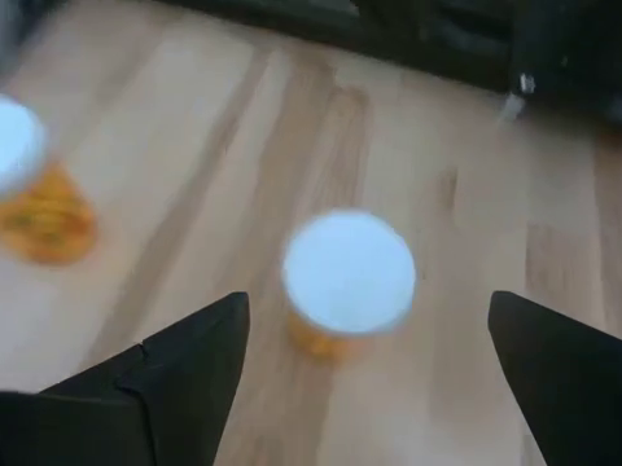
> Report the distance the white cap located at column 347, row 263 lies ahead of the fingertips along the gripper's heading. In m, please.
0.031 m
